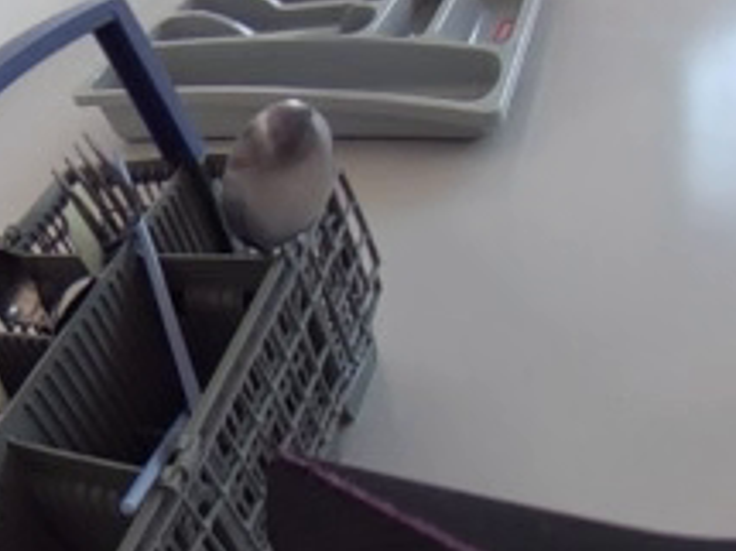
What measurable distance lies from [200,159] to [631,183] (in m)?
0.265

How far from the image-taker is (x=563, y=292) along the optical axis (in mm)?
405

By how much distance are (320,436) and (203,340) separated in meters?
0.066

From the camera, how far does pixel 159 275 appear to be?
0.996 feet

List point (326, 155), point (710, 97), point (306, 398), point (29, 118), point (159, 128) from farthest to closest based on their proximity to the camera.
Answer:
point (29, 118)
point (710, 97)
point (159, 128)
point (306, 398)
point (326, 155)

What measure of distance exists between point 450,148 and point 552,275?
0.144 metres

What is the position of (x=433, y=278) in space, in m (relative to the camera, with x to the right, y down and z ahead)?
(0.037, 0.002, 0.434)

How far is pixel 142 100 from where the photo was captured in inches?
12.58

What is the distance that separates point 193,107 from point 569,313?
0.335 m

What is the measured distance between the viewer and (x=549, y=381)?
1.193 ft

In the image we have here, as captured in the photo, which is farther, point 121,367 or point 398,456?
point 398,456

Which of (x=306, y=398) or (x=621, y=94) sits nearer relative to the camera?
(x=306, y=398)

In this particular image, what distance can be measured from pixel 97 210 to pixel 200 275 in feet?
0.185

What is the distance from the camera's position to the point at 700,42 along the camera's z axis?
1.841 ft

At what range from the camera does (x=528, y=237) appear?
0.441 metres

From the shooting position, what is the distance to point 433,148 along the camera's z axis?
1.735ft

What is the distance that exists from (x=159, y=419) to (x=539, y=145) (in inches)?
12.32

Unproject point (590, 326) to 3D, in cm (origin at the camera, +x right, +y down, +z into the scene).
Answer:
(11.5, 2.5, 38.4)

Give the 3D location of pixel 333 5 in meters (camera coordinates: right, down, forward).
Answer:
(-0.022, -0.254, 0.709)

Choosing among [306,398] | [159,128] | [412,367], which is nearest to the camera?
[306,398]

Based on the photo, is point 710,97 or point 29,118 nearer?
point 710,97

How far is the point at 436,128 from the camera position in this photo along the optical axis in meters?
0.520

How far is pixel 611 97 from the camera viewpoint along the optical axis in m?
0.530
